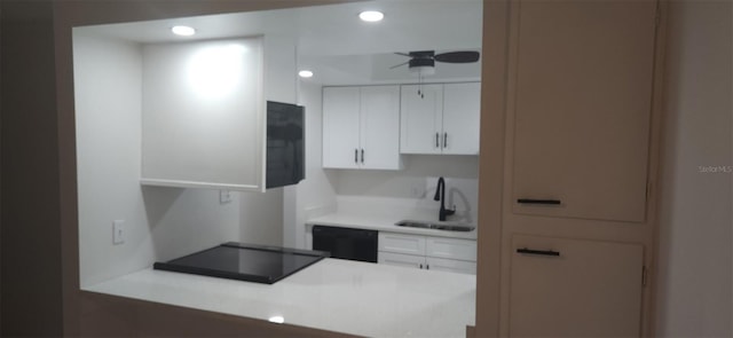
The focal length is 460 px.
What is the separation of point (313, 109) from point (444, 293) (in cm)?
291

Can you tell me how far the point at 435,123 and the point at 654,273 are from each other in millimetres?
2995

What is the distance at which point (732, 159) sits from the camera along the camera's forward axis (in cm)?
83

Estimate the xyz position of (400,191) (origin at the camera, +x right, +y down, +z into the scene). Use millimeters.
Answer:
(355, 240, 4828)

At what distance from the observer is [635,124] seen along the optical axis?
55.2 inches

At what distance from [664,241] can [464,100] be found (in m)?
2.98

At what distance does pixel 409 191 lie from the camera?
4789 millimetres

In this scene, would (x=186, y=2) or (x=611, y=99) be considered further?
(x=186, y=2)

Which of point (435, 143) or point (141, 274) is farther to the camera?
point (435, 143)

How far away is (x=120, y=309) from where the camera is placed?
2316 millimetres

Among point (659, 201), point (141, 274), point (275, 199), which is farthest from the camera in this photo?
point (275, 199)

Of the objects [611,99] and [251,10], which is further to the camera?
[251,10]

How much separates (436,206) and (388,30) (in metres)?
2.92

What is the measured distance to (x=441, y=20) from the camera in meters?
1.83

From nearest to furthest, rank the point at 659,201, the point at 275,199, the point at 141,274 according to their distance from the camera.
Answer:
1. the point at 659,201
2. the point at 141,274
3. the point at 275,199

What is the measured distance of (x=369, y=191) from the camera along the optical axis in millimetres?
4953

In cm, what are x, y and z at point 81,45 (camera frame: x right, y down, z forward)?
(-128, -56, 208)

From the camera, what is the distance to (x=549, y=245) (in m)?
1.51

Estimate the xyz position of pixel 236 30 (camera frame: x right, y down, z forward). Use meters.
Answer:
(-0.57, -0.60, 2.00)

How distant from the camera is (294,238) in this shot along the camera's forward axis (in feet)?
14.1

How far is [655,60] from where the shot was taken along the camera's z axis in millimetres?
1379

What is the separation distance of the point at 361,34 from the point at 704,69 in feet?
4.52

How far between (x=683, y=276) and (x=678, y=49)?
23.8 inches
